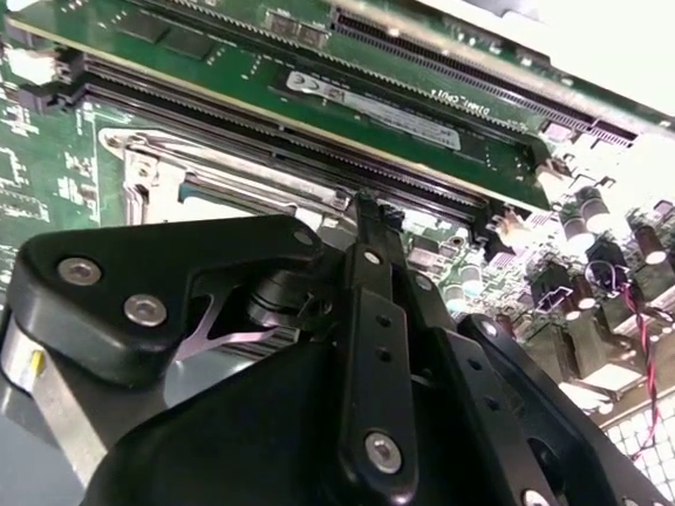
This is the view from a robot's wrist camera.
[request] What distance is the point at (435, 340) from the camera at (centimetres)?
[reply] 9.8cm
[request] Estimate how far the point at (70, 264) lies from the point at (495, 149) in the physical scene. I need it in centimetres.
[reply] 10.8cm
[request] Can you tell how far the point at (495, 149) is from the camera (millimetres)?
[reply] 130mm
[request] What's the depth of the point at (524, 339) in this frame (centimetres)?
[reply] 20.8cm
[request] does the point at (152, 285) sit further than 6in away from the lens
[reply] no
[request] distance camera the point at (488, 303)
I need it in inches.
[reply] 7.7in
